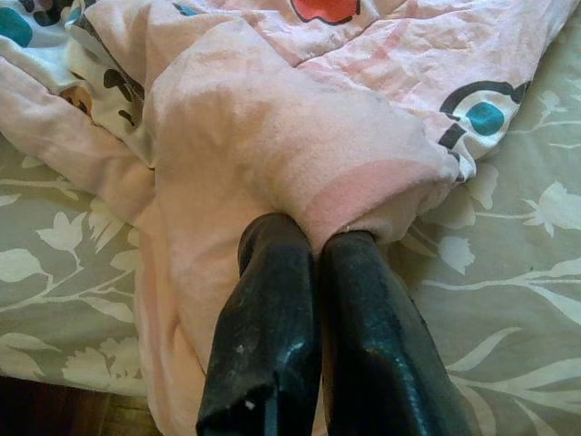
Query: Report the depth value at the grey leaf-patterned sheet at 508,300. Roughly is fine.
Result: Roughly 19 centimetres.
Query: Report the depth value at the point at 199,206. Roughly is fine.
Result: Roughly 14 centimetres.
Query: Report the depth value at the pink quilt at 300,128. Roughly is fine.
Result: Roughly 10 centimetres.
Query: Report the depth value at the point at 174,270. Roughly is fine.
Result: Roughly 14 centimetres.
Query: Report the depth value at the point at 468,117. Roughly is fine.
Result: Roughly 21 centimetres.
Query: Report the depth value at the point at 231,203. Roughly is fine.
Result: Roughly 13 centimetres.
